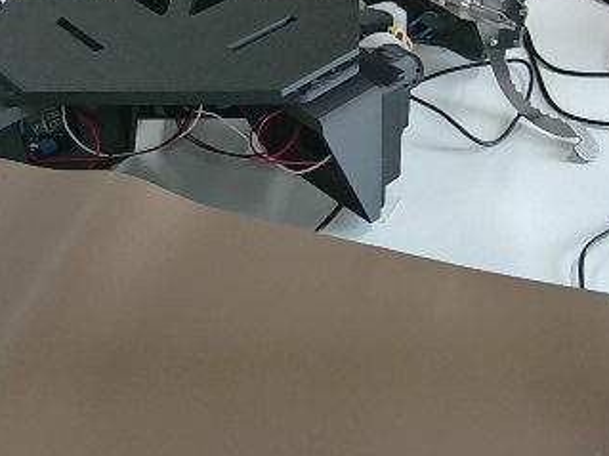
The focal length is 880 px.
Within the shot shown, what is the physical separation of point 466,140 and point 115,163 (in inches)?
10.34

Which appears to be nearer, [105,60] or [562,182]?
[105,60]

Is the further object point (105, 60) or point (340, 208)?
point (340, 208)

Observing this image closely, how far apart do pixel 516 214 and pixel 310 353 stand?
24.7cm

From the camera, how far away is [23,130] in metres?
0.571

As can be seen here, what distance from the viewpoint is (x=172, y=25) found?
57.3 centimetres

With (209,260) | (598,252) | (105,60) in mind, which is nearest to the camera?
(209,260)

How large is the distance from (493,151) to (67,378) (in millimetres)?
365

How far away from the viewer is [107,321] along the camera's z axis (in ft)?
1.485

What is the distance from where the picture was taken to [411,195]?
2.086 ft

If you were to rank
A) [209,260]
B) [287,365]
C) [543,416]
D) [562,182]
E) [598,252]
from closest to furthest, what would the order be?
[543,416] → [287,365] → [209,260] → [598,252] → [562,182]

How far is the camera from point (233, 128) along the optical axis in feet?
2.185

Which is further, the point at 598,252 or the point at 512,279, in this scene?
the point at 598,252

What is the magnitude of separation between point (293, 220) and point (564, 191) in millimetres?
197

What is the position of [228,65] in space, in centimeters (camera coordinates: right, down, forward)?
(-4.7, -9.9, 53.8)

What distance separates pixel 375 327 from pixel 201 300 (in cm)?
9.0

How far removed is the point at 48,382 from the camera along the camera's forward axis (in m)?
0.433

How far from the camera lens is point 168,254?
477 mm

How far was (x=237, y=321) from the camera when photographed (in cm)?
44.8

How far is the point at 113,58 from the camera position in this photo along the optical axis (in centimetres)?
54.9

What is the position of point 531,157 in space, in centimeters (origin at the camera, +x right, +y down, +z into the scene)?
(17.1, -5.3, 65.4)

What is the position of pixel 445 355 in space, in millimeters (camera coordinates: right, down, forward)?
(68, 61, 427)

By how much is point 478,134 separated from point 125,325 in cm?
33.7
